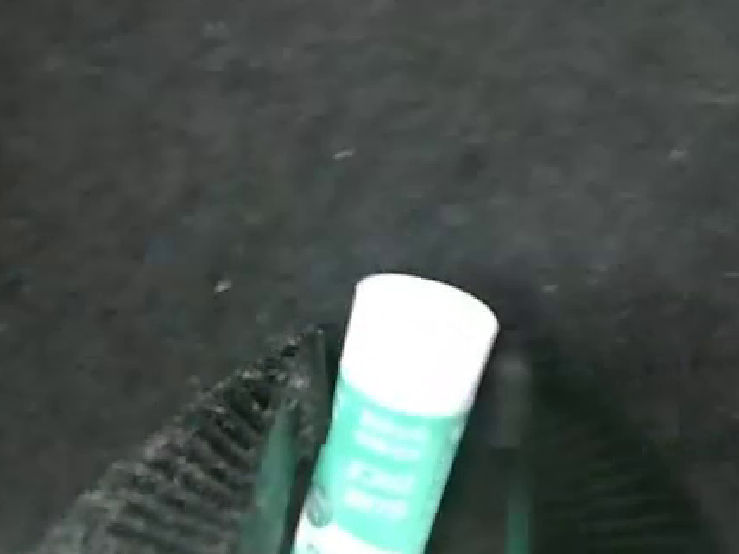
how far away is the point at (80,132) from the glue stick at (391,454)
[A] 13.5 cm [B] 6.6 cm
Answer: [B] 6.6 cm
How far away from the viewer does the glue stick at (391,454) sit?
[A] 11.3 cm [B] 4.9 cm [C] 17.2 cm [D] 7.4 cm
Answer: [A] 11.3 cm
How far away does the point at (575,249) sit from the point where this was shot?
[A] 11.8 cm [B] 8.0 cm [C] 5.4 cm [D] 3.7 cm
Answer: [A] 11.8 cm
